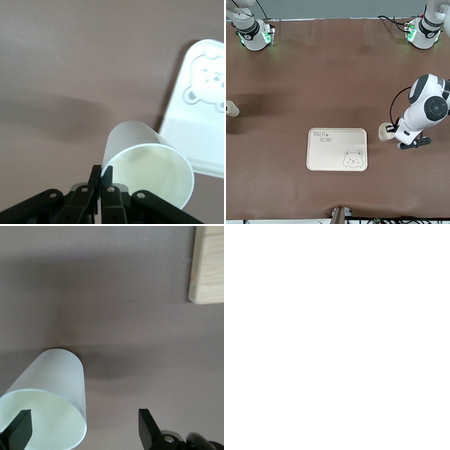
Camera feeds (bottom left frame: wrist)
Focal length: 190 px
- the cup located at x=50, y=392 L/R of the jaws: left
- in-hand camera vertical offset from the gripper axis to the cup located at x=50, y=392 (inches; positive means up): 1.1
